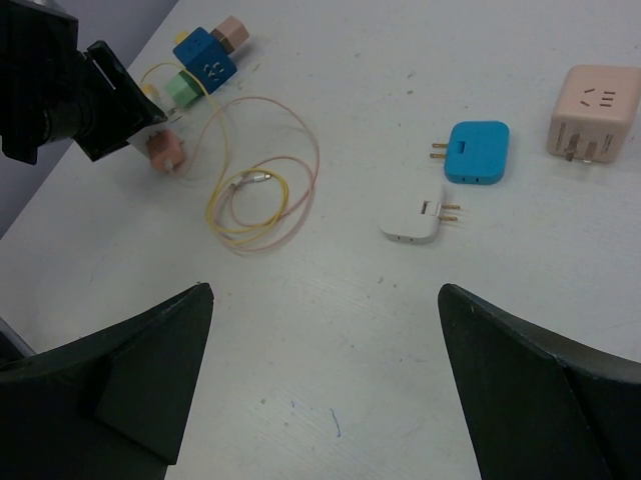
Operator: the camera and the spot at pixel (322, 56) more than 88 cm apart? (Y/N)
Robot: N.
